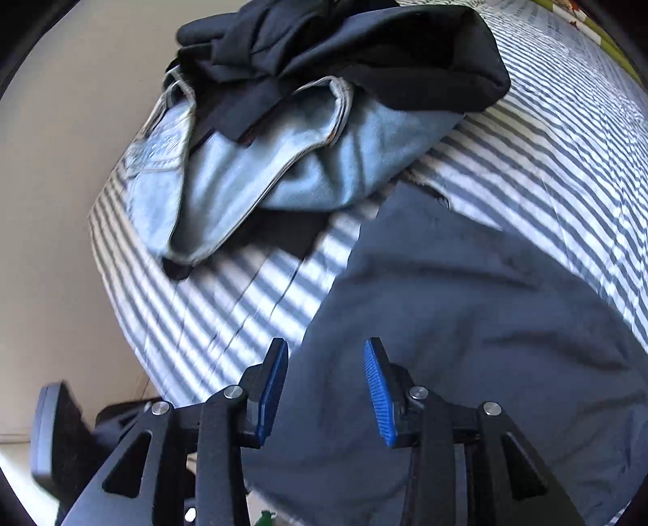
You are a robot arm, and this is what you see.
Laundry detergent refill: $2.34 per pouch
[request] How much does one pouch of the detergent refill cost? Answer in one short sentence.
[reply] One pouch costs $2.34.
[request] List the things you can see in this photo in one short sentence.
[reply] A striped cloth, a crumpled black cloth, a light blue garment, a dark grey cloth, a beige surface and a black gripper are in view.
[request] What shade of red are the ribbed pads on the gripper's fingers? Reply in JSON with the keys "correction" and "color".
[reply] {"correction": "The pads are not red", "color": "blue"}
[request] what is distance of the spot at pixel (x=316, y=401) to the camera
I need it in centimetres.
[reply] 16
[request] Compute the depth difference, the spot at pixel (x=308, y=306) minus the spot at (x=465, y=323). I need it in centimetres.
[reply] 3
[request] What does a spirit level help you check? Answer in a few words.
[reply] Whether a surface is level
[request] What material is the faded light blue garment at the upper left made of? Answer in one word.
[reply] Denim
